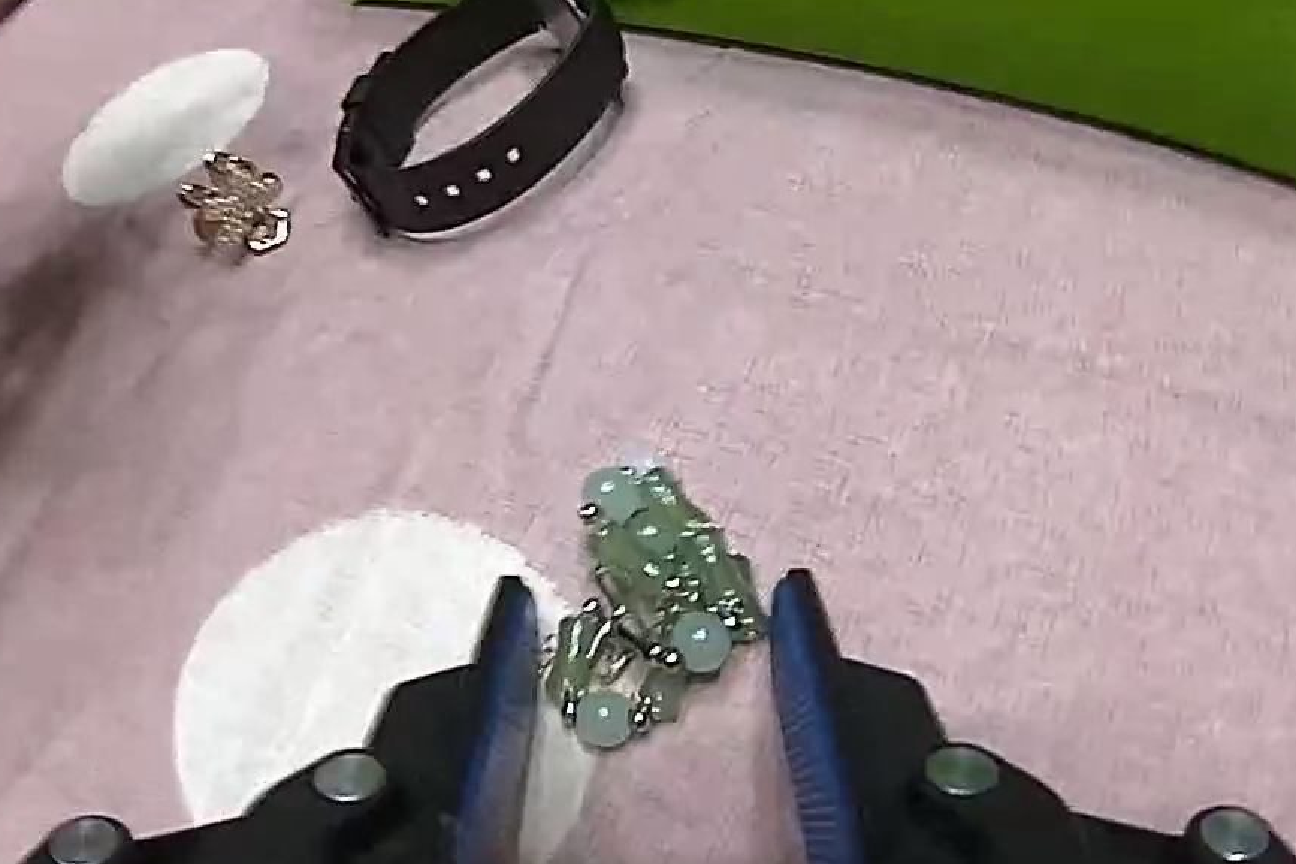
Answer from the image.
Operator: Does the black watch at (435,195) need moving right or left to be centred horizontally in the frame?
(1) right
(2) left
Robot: (1)
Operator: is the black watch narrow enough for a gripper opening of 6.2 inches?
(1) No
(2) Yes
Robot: (2)
